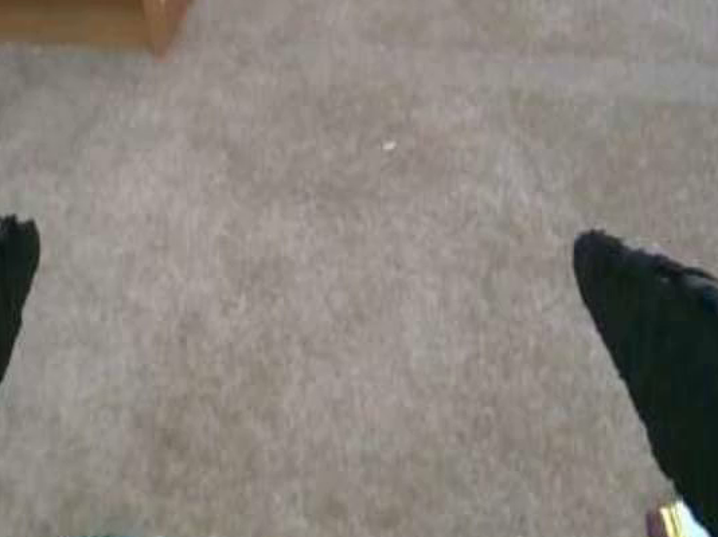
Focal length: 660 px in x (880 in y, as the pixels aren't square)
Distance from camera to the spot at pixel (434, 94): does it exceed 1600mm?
No

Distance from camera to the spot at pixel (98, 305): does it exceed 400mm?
Yes

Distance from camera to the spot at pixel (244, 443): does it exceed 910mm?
No

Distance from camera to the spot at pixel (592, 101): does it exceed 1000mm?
No

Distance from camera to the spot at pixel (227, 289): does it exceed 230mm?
Yes

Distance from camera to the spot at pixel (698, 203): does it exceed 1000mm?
No

